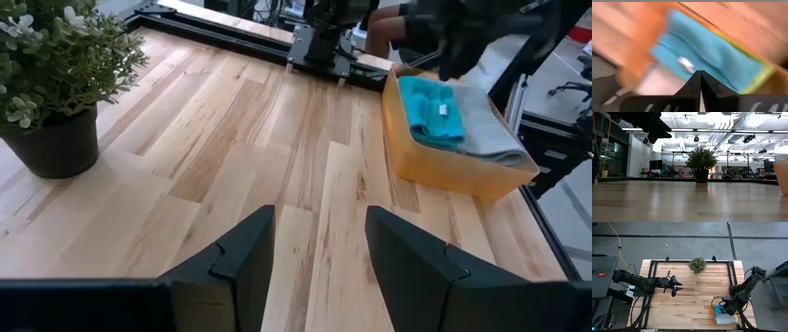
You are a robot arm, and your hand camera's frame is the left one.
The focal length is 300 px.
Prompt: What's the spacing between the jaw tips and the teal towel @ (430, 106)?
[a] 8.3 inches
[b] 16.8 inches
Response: b

